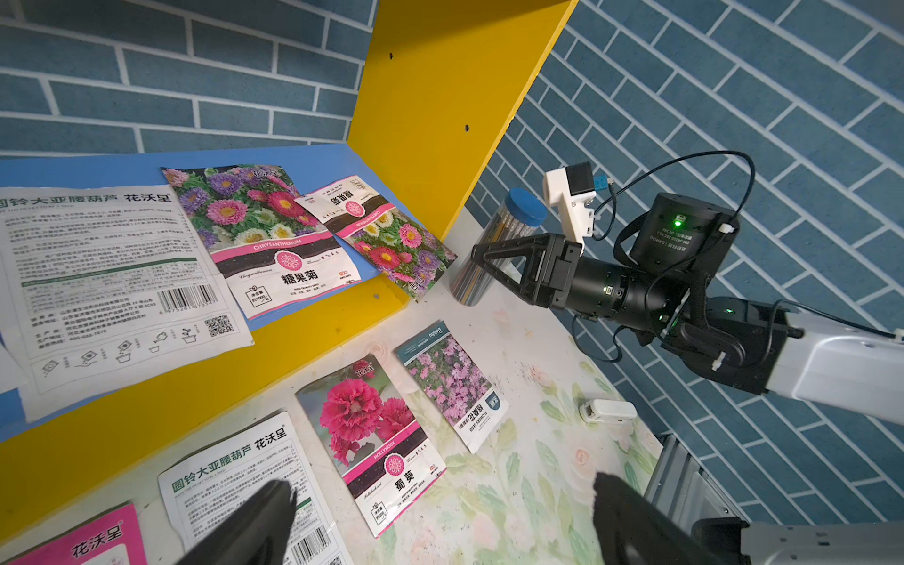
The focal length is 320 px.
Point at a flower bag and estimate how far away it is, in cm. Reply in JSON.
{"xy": [403, 250], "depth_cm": 36.1}
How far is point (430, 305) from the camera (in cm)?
55.2
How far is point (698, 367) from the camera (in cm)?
28.2
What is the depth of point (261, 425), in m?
0.338
